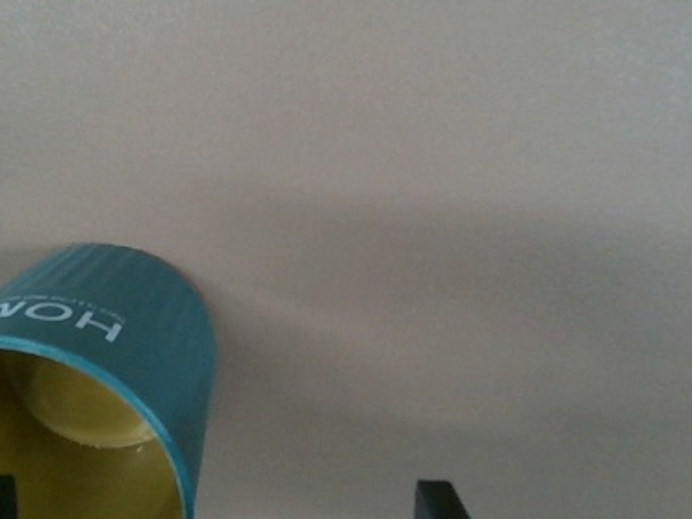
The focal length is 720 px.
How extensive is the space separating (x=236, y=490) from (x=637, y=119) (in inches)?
7.35

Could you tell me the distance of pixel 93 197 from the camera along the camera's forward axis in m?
0.229

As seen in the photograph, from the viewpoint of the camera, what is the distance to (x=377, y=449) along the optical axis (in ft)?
0.857

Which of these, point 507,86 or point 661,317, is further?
point 661,317

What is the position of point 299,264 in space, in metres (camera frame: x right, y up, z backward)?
(-0.016, -0.001, -0.241)

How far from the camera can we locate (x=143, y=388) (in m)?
0.156

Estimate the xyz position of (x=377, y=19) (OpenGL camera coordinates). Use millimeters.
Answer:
(10, 75, -224)

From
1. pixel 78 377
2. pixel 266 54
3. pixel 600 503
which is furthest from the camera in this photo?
pixel 600 503

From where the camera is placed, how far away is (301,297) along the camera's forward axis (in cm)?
24.4

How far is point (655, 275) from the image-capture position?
25.4 centimetres

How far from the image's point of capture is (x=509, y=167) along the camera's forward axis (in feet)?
0.786

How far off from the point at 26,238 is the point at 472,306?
0.152 meters

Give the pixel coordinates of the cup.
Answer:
(26, 477)

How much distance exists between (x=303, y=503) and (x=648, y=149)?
17.0 centimetres

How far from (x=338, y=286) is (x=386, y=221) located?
27 millimetres

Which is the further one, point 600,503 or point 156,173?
point 600,503

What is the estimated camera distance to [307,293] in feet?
0.801

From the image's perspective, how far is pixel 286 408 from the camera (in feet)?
0.834
